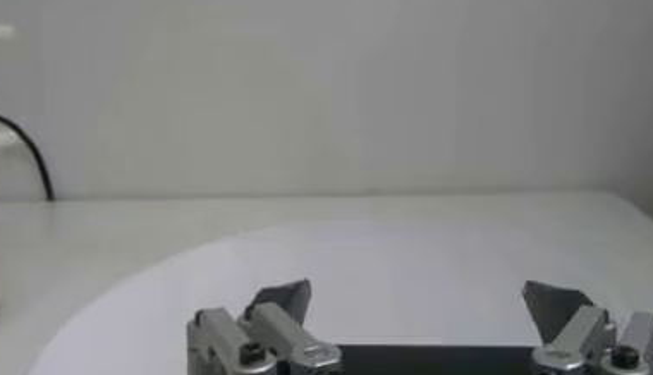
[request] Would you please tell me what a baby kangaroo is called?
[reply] A baby kangaroo is called a joey.
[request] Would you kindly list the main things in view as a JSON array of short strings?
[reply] ["gripper fingers", "black cable", "white rounded surface", "pale wall"]
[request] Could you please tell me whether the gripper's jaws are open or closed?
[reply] Open
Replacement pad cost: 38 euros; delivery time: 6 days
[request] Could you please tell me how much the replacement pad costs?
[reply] 38 euros
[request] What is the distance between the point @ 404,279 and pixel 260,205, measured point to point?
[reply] 25.0 cm
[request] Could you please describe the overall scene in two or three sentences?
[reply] A gripper with grey metal fingers reaches in from the bottom of the view over a pale surface with a large, rounded white area. A plain light grey wall or panel stands behind it, and a dark cable curves in at the left. Nothing is being held between the fingers.
